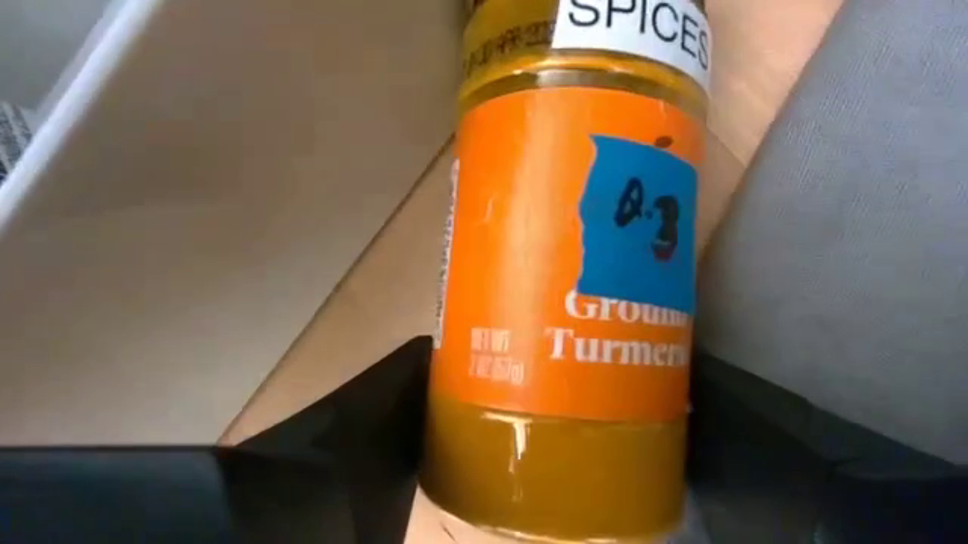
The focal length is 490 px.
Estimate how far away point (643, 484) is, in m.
0.071
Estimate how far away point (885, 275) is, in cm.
8.9
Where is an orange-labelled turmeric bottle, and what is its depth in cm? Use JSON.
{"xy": [567, 272], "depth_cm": 7.2}
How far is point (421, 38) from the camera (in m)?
0.085
